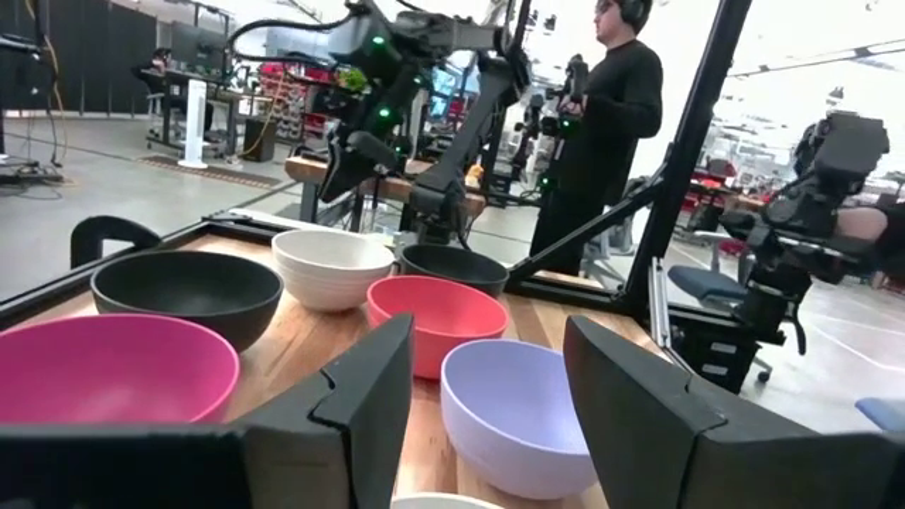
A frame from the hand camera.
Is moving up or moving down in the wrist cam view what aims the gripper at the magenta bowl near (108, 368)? down
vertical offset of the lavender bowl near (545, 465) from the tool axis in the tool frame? 168 mm down
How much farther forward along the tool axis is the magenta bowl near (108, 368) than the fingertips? 165 mm
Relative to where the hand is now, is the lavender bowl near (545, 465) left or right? right
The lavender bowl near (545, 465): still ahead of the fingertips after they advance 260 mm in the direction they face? no
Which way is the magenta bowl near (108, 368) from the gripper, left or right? left
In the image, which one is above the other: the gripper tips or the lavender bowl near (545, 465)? the gripper tips
